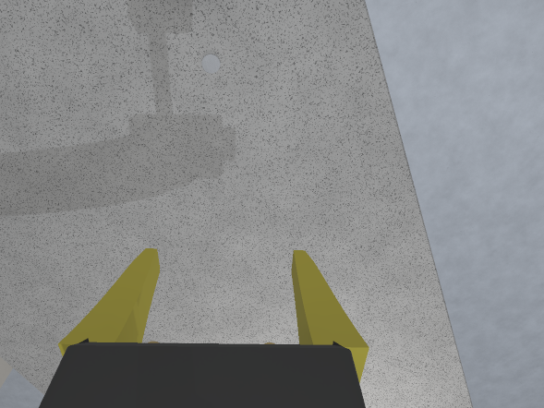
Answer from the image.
Operator: How do I get my jaws over to the coin @ (211, 63)? Need all three directions. (in centimetres)
Robot: Left by 2.8cm, up by 3.5cm, forward by 25.0cm.
Operator: For a straight-on approach to the spot at (188, 322), what lateral and vertical repositioning does the gripper need first (centimetres)?
Robot: Left by 7.9cm, down by 33.9cm.
Operator: What direction, left or right, puts the gripper in line with the spot at (273, 167)?
Robot: Right.
Operator: What's the remaining forward stroke to the spot at (273, 167) (centimetres)?
Robot: 24.9cm.
Operator: How close are the fingertips to the spot at (247, 203), distance-wise (centimetres)?
Robot: 28.0cm.
Operator: Tell me how much farther the gripper must advance to line up with the spot at (188, 322). (in centimetres)
Robot: 24.6cm.
